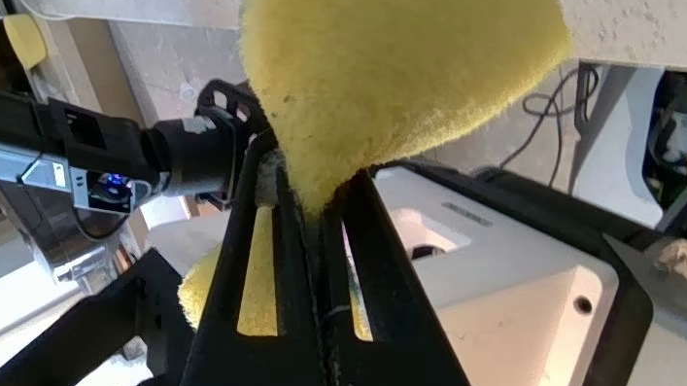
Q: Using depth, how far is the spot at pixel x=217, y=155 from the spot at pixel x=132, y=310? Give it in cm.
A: 35.2
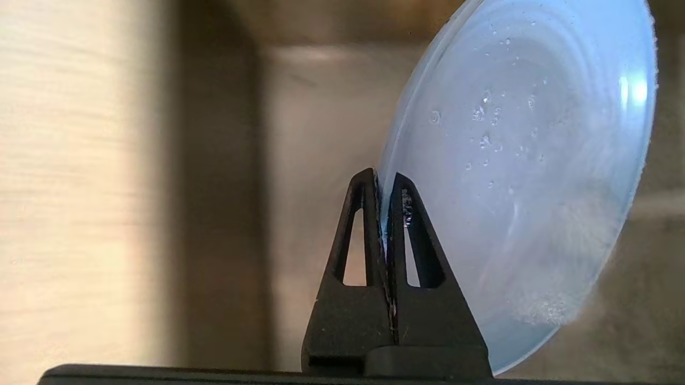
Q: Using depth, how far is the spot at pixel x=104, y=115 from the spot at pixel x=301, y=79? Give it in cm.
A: 22.6
